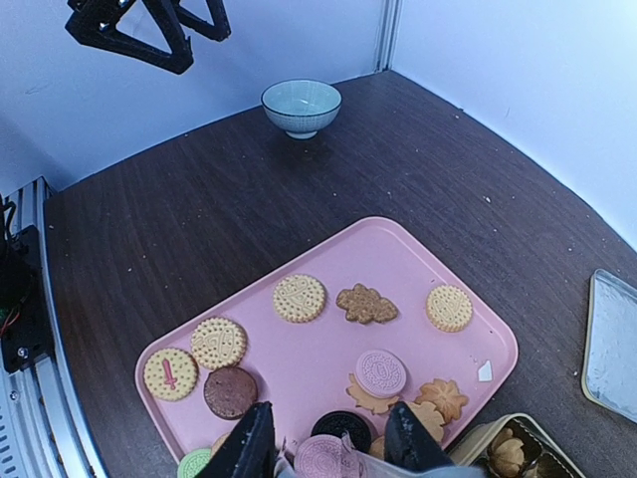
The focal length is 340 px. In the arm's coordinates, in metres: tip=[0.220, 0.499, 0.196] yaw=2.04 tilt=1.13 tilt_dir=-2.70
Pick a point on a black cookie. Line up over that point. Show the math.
Black cookie: at (332, 423)
Going straight down, the gripper lands at: (317, 453)
Gap right in the image ≈ 0.012 m
Gap up in the image ≈ 0.024 m
Image right, in the arm's axes = (cos(yaw), sin(yaw)) = (cos(2.04), sin(2.04)) = (-0.452, 0.892)
Image up, in the arm's axes = (-sin(yaw), cos(yaw)) = (-0.892, -0.452)
Move = gap right · image right + gap up · image up = 0.012 · (-0.452, 0.892) + 0.024 · (-0.892, -0.452) = (-0.027, 0.000) m
Target = tip + move = (0.220, 0.499) + (-0.027, 0.000) = (0.193, 0.499) m
Length of the move = √((-0.027)² + 0.000²) = 0.027 m
Lined up already (within 0.02 m)? 0.027 ≥ 0.02, so no
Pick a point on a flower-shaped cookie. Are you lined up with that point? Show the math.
Flower-shaped cookie: at (443, 393)
Going straight down, the gripper lands at: (317, 453)
Gap right in the image ≈ 0.106 m
Gap up in the image ≈ 0.044 m
Image right, in the arm's axes = (cos(yaw), sin(yaw)) = (cos(2.04), sin(2.04)) = (-0.452, 0.892)
Image up, in the arm's axes = (-sin(yaw), cos(yaw)) = (-0.892, -0.452)
Move = gap right · image right + gap up · image up = 0.106 · (-0.452, 0.892) + 0.044 · (-0.892, -0.452) = (-0.087, 0.075) m
Target = tip + move = (0.220, 0.499) + (-0.087, 0.075) = (0.133, 0.574) m
Length of the move = √((-0.087)² + 0.075²) = 0.115 m
Lined up (within 0.02 m)? 0.115 ≥ 0.02, so no
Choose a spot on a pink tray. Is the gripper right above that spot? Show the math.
Pink tray: at (302, 363)
Going straight down, the gripper lands at: (317, 453)
Gap right in the image ≈ -0.013 m
Gap up in the image ≈ 0.077 m
Image right, in the arm's axes = (cos(yaw), sin(yaw)) = (cos(2.04), sin(2.04)) = (-0.452, 0.892)
Image up, in the arm's axes = (-sin(yaw), cos(yaw)) = (-0.892, -0.452)
Move = gap right · image right + gap up · image up = -0.013 · (-0.452, 0.892) + 0.077 · (-0.892, -0.452) = (-0.063, -0.046) m
Target = tip + move = (0.220, 0.499) + (-0.063, -0.046) = (0.157, 0.453) m
Length of the move = √((-0.063)² + (-0.046)²) = 0.078 m
Lined up (within 0.02 m)? 0.078 ≥ 0.02, so no
